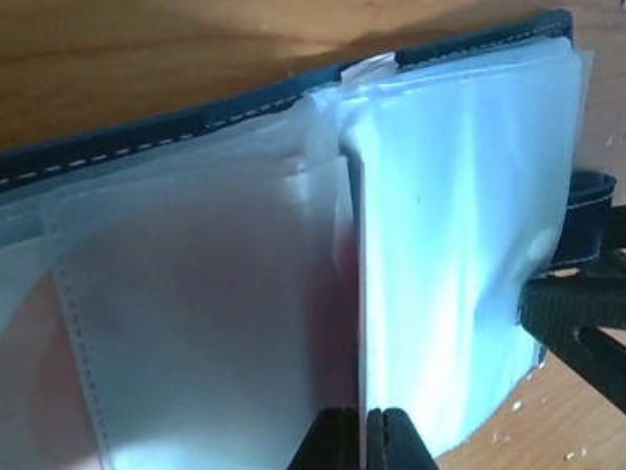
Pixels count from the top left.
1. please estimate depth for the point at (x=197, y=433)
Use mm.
104 millimetres.
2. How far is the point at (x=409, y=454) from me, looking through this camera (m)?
0.076 metres.
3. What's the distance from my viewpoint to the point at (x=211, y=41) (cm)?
9.5 centimetres.
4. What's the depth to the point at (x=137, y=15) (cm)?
8.7 centimetres.
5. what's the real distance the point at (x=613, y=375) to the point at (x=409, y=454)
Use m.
0.093 metres.
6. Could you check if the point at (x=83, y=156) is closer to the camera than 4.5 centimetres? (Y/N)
N.
